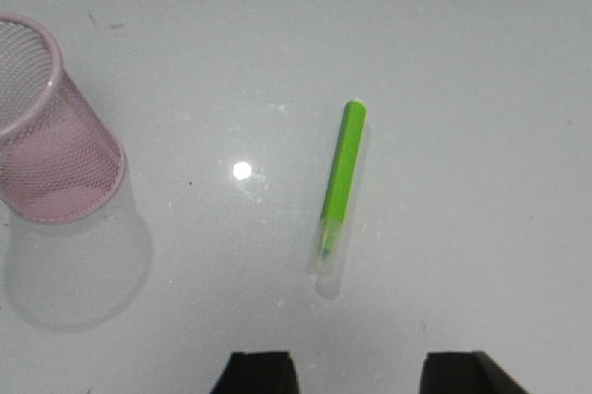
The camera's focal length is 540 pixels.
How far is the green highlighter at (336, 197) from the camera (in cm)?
38.2
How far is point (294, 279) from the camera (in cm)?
34.1
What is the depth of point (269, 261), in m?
0.345
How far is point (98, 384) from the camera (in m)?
0.317
